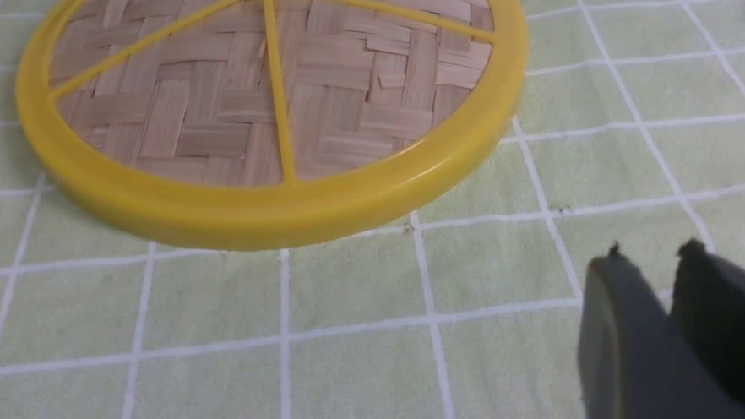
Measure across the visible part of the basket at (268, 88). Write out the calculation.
Physical size ≈ 21.1 cm
Opposite edges: (20, 118), (526, 44)
Size in pixels = sqrt((526 - 20)^2 + (118 - 44)^2) = 511 px
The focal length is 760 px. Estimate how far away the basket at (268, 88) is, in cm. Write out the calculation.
Distance = focal length * physical size / size in pixels = 760 * 21.1 / 511 = 31.4 cm
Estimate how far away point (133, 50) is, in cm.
32.7
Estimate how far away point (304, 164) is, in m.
0.280
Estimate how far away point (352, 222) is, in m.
0.276
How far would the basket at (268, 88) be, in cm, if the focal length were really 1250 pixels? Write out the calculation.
Distance = focal length * physical size / size in pixels = 1250 * 21.1 / 511 = 51.6 cm
